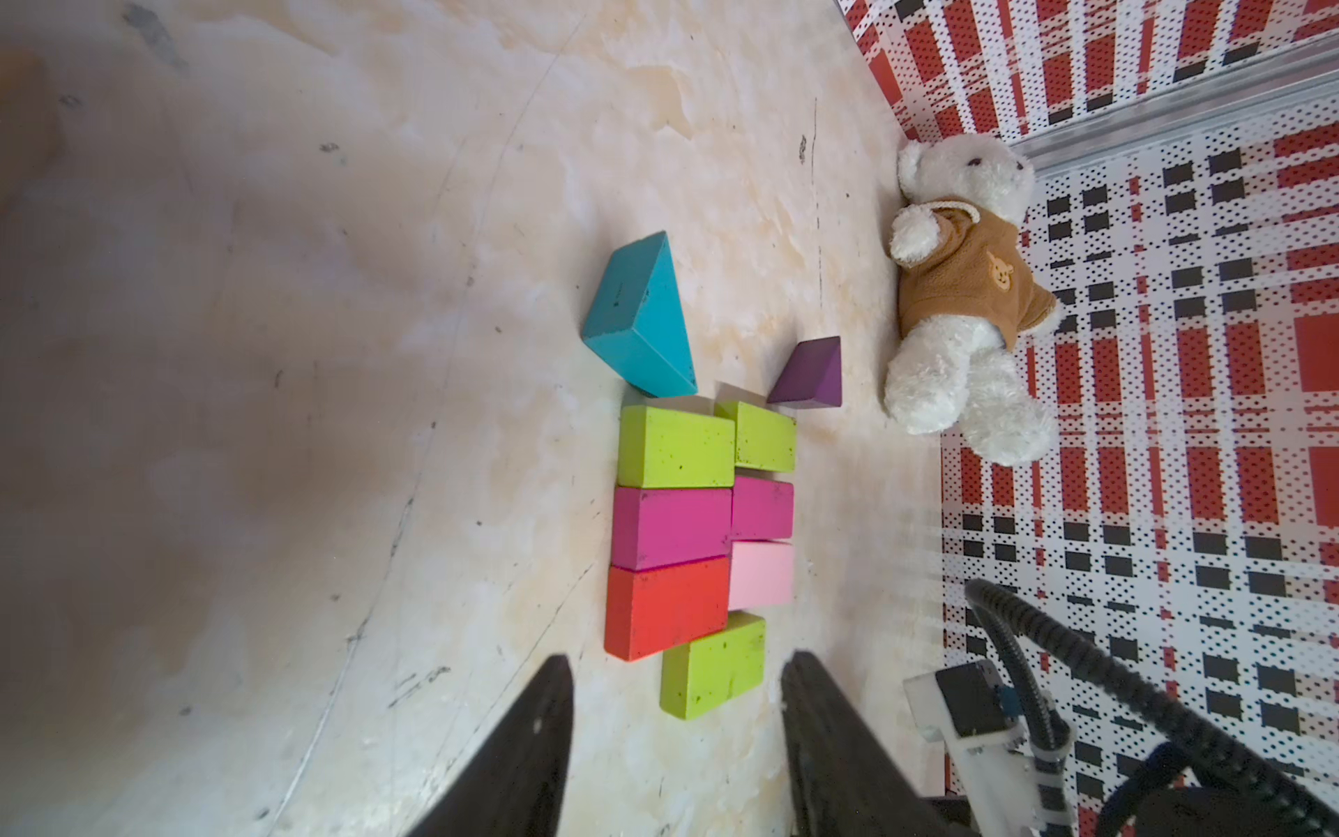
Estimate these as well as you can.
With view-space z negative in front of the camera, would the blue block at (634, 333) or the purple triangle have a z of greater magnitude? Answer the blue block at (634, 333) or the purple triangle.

The purple triangle.

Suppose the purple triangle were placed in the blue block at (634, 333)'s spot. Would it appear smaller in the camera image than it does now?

No.

